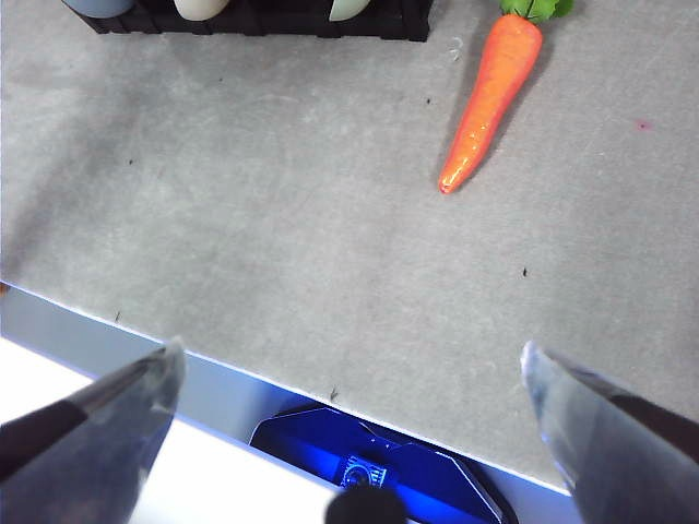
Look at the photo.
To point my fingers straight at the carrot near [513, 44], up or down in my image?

up

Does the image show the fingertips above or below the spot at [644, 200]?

below

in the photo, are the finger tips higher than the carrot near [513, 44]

no

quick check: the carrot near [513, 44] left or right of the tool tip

right

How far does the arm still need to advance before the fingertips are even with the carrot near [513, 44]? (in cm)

about 27.4 centimeters

